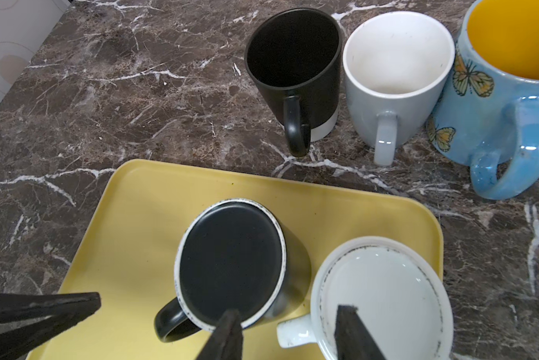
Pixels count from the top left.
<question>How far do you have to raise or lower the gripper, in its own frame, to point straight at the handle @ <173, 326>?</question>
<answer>The TCP, moving up or down in gripper coordinates to center on the handle @ <173, 326>, needs to go 8.5 centimetres down.</answer>
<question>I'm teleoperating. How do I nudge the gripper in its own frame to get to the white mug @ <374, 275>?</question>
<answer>Measured from the fingertips in gripper coordinates, the white mug @ <374, 275> lies 5.4 centimetres right, 4.0 centimetres down and 5.6 centimetres forward.</answer>
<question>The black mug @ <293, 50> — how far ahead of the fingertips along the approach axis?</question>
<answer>The approach depth from the fingertips to the black mug @ <293, 50> is about 23.6 centimetres.</answer>
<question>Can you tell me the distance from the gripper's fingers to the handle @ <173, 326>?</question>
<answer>The distance from the fingertips to the handle @ <173, 326> is 12.9 centimetres.</answer>
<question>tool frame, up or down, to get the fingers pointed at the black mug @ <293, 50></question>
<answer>In gripper coordinates, pointing straight at the black mug @ <293, 50> requires the gripper to move up.</answer>
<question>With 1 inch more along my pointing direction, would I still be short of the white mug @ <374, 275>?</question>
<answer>yes</answer>
